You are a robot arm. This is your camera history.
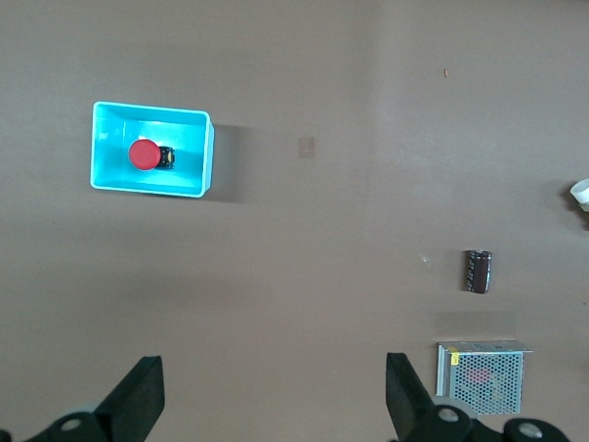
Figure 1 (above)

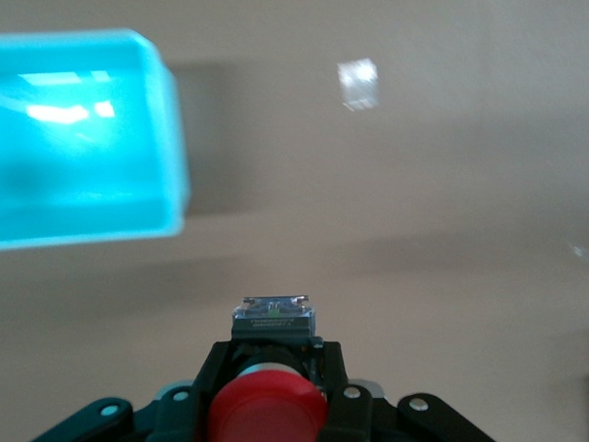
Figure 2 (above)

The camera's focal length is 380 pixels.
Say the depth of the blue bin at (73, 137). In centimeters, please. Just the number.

26.8

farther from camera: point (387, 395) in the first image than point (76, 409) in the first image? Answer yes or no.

No

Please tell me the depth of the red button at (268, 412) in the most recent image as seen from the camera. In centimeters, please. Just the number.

11.4

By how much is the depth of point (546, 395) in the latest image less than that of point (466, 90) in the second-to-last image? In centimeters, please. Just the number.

17.9

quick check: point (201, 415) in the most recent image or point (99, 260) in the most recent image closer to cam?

point (201, 415) in the most recent image

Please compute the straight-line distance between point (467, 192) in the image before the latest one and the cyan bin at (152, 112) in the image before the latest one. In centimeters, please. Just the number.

46.1

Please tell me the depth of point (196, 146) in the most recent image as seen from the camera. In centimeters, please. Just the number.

27.8

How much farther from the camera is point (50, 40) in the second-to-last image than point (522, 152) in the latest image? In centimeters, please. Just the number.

22.5

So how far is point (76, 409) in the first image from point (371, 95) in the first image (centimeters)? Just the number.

65.2

